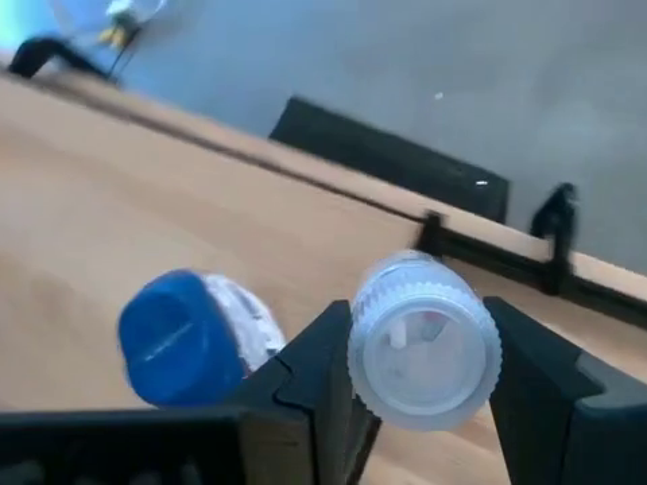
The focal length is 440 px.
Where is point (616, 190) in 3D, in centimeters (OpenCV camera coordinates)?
(81.4, -14.5, 112.0)

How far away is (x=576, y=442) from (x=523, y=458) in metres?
0.019

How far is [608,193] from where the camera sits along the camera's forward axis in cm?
112.3

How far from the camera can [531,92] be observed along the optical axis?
1235 millimetres

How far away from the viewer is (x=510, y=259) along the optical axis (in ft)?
1.173

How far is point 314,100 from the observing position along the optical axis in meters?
1.397

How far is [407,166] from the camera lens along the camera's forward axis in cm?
76.4

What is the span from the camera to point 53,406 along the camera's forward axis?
28.5cm

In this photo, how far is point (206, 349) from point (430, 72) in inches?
52.65

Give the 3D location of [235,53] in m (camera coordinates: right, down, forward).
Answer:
(-0.293, -0.641, 1.515)

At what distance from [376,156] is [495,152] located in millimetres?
606

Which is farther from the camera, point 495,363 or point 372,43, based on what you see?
point 372,43

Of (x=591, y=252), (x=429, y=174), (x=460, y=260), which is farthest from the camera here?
(x=591, y=252)

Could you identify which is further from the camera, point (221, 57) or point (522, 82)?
point (221, 57)

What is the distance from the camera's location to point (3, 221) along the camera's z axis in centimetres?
32.6

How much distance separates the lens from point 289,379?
67 mm

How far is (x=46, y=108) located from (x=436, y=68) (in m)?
1.211
